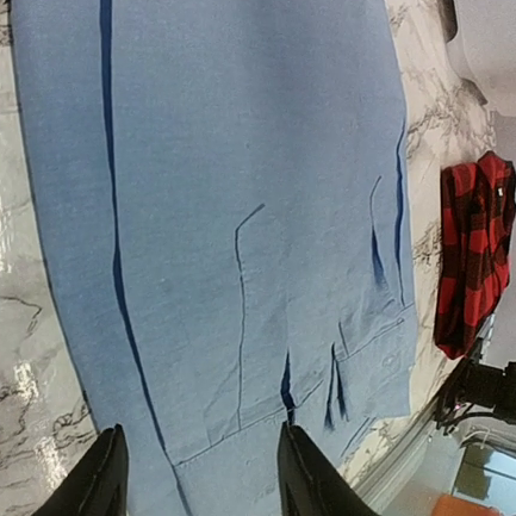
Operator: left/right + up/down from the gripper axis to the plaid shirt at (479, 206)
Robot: 28.1 cm right and 2.5 cm down
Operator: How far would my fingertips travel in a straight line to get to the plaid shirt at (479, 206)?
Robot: 38.3 cm
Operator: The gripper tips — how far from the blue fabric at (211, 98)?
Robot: 13.4 cm
